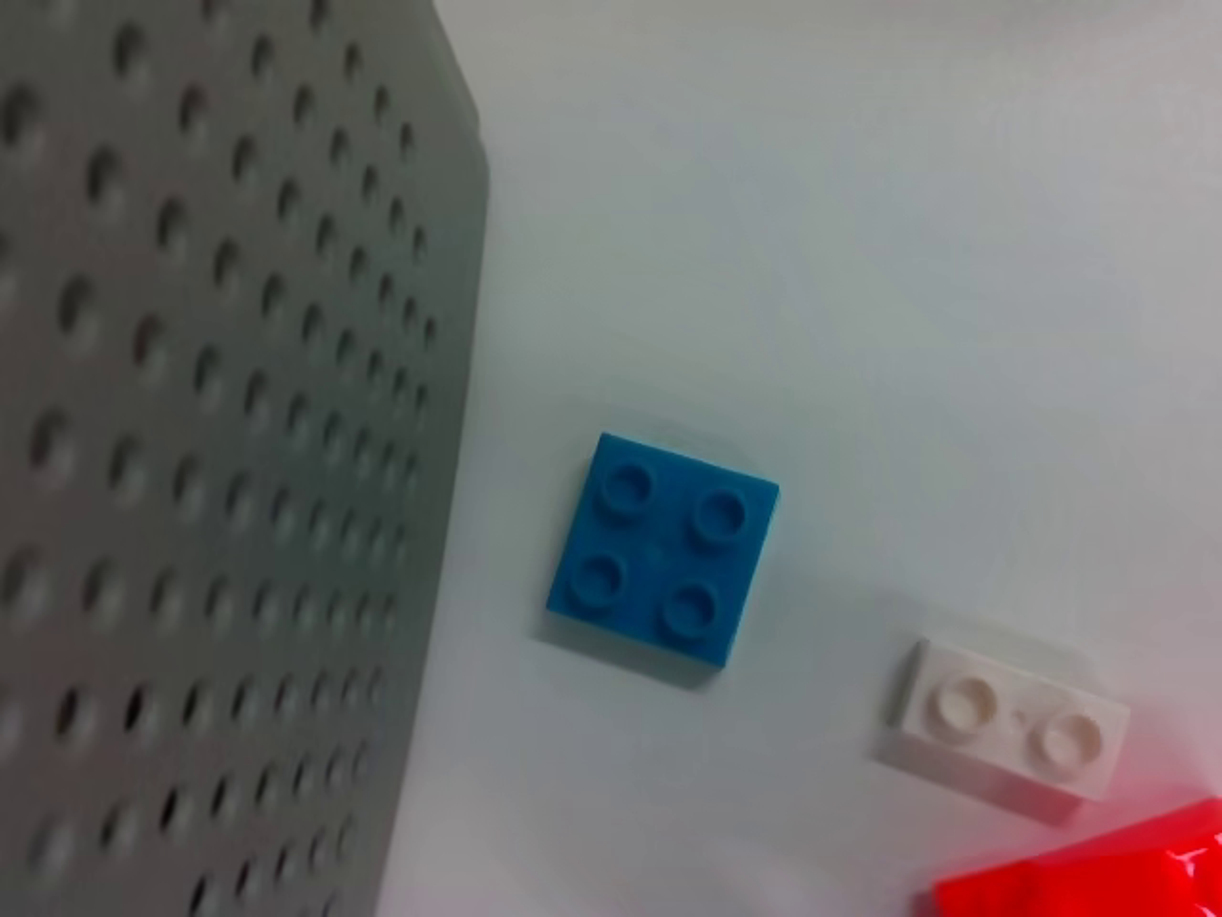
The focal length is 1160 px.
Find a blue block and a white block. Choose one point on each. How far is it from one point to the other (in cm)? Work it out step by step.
Blue block: at (669, 533), depth ≈ 19.0 cm
White block: at (1054, 734), depth ≈ 17.7 cm
Gap across the image ≈ 6.4 cm
Depth gap = 19.0 - 17.7 = 1.3 cm
Total distance = √(gap across the image² + depth gap²) = √(6.4² + 1.3²) = 6.5 cm
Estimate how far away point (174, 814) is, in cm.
11.2
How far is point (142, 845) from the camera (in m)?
0.108
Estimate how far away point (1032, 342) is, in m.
0.196
